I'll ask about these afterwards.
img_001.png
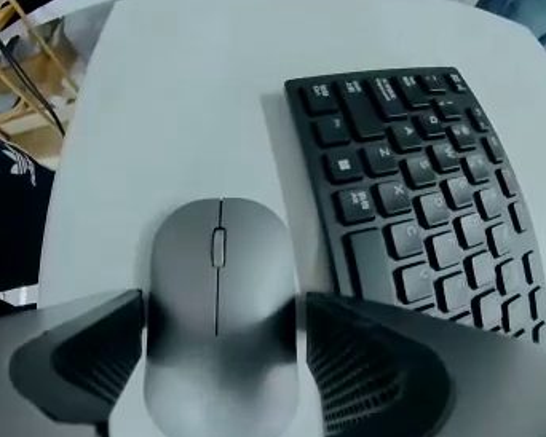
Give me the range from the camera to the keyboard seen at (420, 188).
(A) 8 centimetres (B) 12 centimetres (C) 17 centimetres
(B) 12 centimetres
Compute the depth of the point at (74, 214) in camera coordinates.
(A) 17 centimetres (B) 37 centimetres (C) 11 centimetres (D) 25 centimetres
(C) 11 centimetres
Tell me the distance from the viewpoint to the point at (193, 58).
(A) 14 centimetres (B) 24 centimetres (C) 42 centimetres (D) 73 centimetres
(A) 14 centimetres
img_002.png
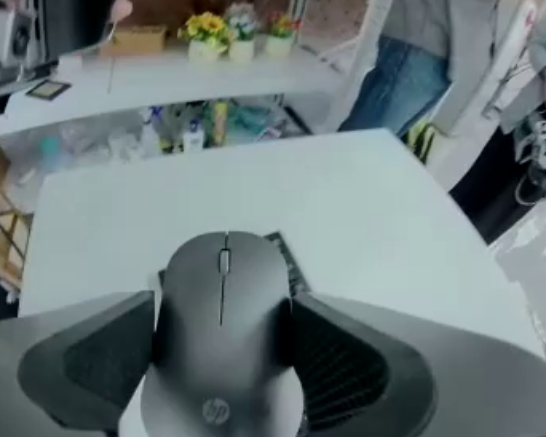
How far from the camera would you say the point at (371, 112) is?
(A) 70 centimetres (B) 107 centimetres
(A) 70 centimetres
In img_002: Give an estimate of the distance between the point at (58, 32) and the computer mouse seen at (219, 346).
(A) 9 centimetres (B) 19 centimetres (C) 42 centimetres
(B) 19 centimetres
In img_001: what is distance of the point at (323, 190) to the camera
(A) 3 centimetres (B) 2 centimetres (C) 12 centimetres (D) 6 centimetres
(C) 12 centimetres
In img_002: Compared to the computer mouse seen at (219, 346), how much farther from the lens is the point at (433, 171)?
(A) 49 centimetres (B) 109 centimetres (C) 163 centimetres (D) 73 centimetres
(C) 163 centimetres
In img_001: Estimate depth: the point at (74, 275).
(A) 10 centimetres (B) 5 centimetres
(A) 10 centimetres
